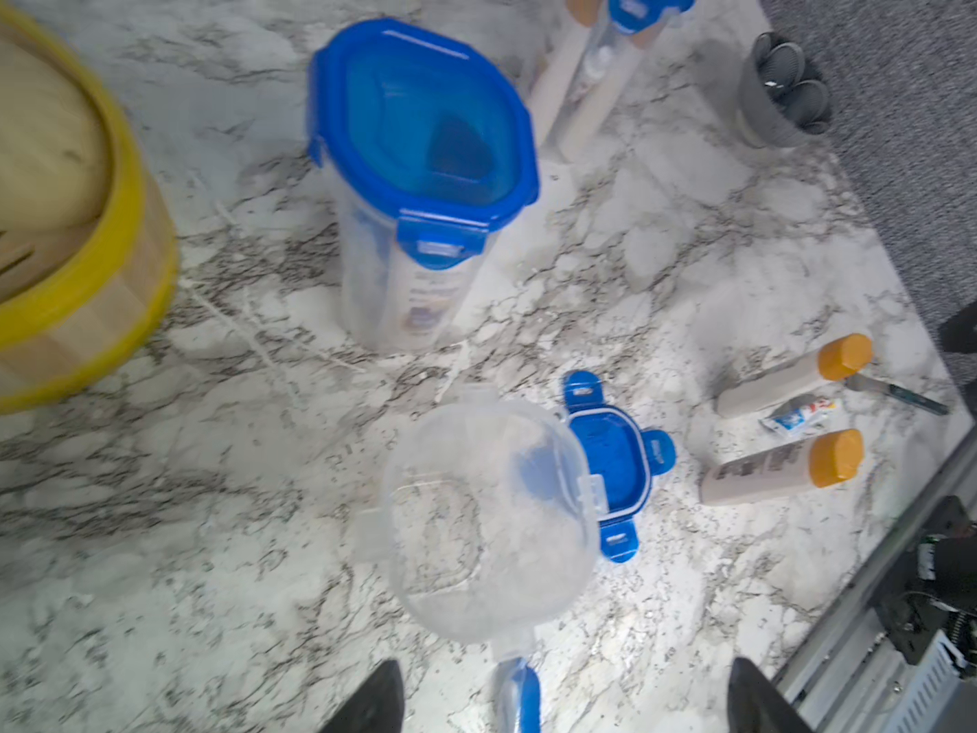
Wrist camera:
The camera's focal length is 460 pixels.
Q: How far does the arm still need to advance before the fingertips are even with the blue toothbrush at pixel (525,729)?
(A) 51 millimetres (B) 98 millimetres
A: B
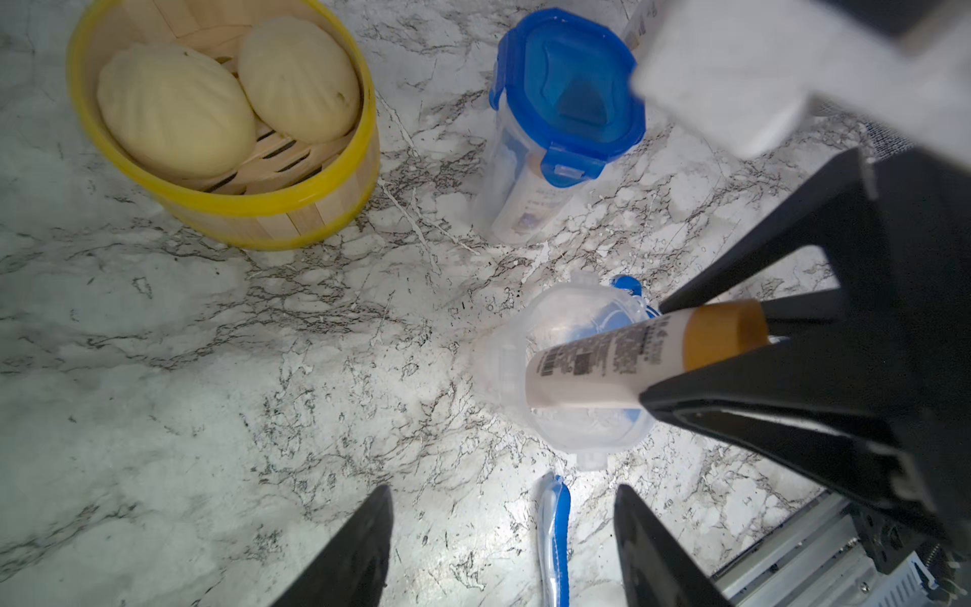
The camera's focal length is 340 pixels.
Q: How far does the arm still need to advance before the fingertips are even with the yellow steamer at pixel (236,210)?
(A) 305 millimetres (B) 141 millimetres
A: B
